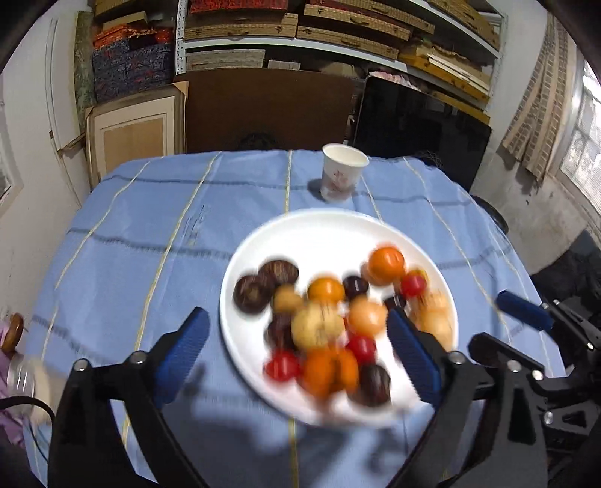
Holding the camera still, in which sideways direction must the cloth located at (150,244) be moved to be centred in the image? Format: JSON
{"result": "right"}

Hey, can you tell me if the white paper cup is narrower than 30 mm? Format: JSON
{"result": false}

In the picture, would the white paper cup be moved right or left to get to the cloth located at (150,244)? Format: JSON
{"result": "left"}

